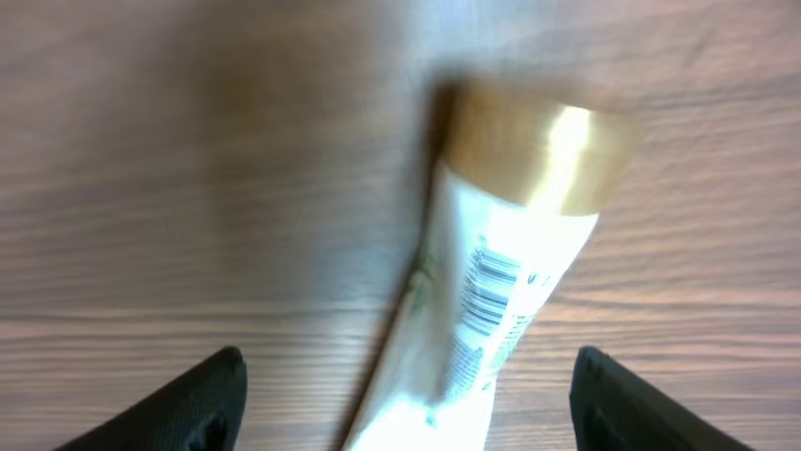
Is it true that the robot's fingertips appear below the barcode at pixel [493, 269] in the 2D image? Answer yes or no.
Yes.

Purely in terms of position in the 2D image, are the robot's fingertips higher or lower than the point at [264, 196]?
Lower.

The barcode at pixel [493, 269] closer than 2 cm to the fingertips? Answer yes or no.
No.

